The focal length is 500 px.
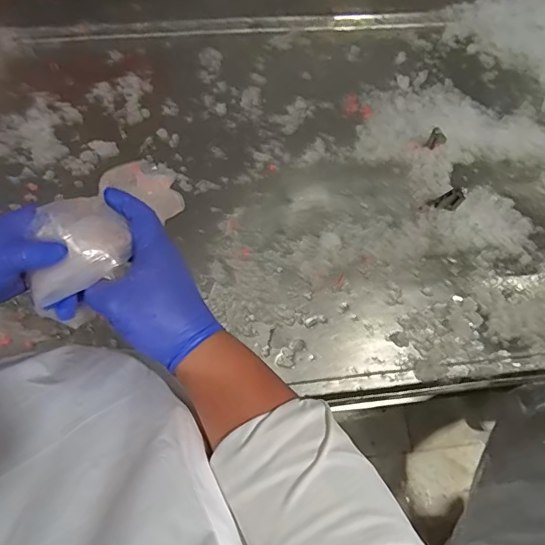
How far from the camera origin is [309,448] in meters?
0.327

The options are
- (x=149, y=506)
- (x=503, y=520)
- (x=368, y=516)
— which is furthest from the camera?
(x=503, y=520)

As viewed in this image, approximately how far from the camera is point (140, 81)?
0.881 metres

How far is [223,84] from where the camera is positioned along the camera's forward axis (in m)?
0.885

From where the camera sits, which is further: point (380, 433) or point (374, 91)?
point (380, 433)

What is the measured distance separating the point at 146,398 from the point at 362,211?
54.7 centimetres

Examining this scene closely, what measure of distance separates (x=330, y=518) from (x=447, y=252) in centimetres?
59.9

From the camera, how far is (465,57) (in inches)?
37.40

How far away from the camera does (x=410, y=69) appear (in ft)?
3.025

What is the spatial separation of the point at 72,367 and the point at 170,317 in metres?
0.087

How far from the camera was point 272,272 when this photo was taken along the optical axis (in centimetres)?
77.6

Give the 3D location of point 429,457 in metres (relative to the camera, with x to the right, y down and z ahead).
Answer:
(0.443, 0.522, 1.402)

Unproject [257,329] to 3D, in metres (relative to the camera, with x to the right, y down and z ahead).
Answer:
(-0.022, 0.086, 0.747)

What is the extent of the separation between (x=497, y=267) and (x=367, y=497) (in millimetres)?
603

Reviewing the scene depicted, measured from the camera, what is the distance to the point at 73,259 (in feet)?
1.270

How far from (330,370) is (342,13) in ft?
2.225

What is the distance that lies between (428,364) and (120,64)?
0.726 metres

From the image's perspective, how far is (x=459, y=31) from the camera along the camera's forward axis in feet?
3.158

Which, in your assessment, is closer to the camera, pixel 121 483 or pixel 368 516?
pixel 121 483

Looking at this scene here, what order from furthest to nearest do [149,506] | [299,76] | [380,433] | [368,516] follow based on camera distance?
[380,433], [299,76], [368,516], [149,506]

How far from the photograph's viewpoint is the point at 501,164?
0.867 m

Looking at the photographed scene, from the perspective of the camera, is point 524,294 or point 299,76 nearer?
point 524,294

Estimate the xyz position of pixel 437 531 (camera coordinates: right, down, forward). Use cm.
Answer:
(43.8, 68.7, 131.7)
